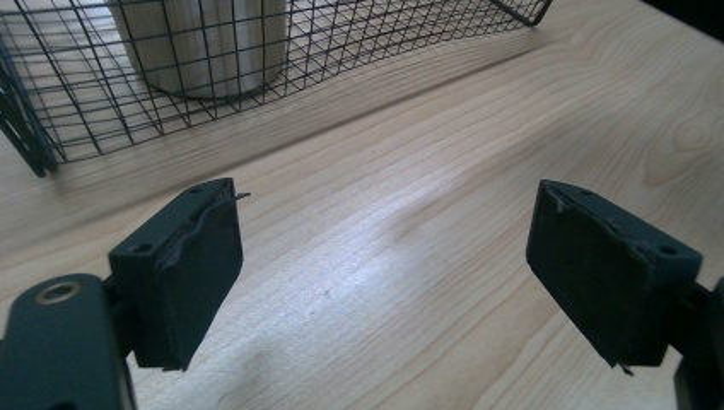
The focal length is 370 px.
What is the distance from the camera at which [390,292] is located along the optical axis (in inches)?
6.12

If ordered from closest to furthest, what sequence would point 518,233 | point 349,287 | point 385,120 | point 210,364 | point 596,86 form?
point 210,364 < point 349,287 < point 518,233 < point 385,120 < point 596,86

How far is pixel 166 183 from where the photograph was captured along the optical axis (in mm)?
170

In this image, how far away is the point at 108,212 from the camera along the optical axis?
0.156 m

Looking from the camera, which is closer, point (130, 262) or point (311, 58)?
point (130, 262)

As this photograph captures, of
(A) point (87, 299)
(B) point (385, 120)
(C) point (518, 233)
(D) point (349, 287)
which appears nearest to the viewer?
(A) point (87, 299)

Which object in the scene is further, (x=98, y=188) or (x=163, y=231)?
(x=98, y=188)

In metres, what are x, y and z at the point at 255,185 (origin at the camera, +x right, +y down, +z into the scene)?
(-0.051, -0.010, 0.177)

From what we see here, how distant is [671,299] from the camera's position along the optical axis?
0.062 meters

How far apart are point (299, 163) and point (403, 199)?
56 millimetres

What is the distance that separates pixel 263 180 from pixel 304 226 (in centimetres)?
3.3

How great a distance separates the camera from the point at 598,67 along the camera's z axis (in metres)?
0.306

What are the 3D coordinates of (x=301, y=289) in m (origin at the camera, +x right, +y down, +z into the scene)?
(-0.025, 0.034, 0.150)

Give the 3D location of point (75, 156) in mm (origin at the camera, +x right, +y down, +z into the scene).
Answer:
(-133, -23, 171)

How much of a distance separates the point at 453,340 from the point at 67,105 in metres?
0.211

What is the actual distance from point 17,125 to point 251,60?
102mm

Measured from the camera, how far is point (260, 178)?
0.591 feet

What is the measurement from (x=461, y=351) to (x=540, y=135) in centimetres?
15.6

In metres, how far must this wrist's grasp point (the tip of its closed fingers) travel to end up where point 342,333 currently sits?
0.059

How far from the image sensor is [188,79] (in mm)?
189

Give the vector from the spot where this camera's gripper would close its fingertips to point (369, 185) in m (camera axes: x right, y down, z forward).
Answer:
(-0.006, -0.012, 0.077)

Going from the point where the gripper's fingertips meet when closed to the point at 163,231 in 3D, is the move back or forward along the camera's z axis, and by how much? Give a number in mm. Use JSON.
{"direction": "back", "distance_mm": 36}

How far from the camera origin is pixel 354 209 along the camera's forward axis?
0.584ft

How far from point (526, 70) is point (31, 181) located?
31.0 cm

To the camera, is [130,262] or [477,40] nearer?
[130,262]

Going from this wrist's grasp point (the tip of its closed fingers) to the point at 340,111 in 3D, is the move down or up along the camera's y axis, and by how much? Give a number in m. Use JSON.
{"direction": "up", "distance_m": 0.057}

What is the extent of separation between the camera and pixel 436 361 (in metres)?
0.142
